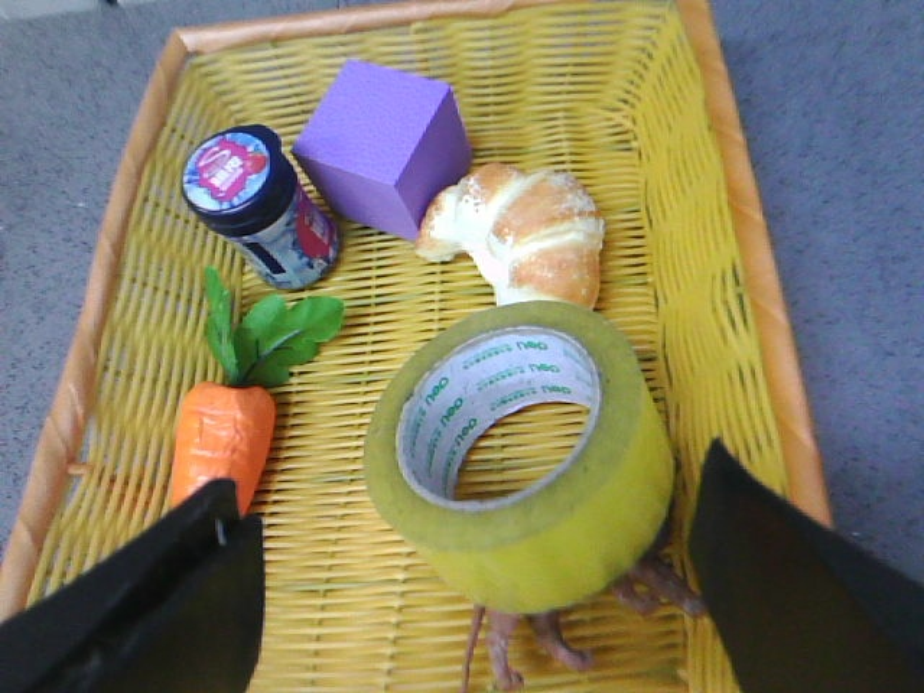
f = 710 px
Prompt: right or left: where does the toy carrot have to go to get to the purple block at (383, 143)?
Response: Right.

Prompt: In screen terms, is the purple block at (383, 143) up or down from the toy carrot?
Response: Up.

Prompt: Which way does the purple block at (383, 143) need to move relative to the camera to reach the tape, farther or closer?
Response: Closer.

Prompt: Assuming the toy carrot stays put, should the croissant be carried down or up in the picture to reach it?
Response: Down.

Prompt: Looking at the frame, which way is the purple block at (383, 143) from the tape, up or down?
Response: Up.

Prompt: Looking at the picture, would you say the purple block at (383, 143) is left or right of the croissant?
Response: Left.

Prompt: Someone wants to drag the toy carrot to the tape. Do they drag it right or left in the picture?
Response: Right.

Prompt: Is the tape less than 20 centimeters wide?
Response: Yep.

